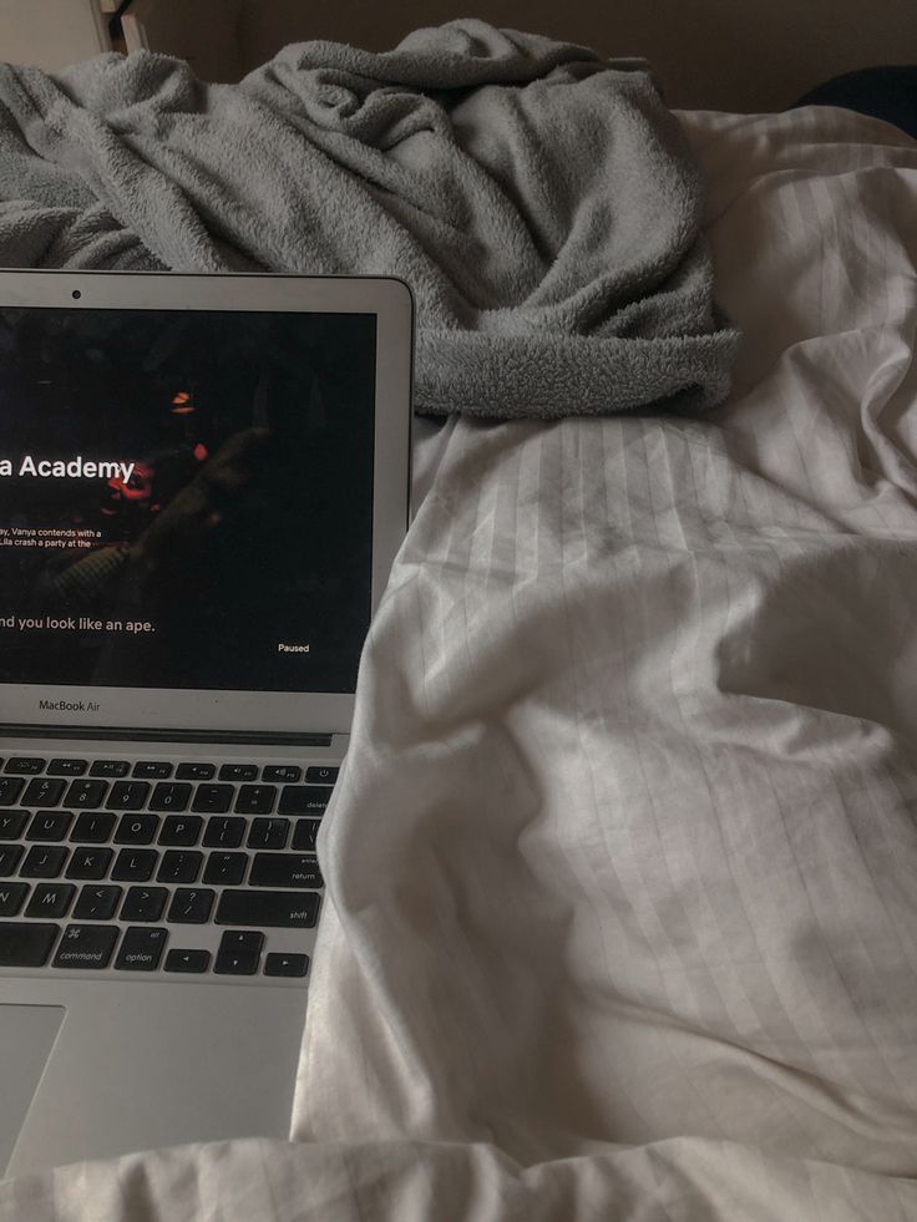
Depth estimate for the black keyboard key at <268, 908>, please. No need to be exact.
Looks like 618 mm.
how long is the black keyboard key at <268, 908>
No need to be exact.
close to 39 mm
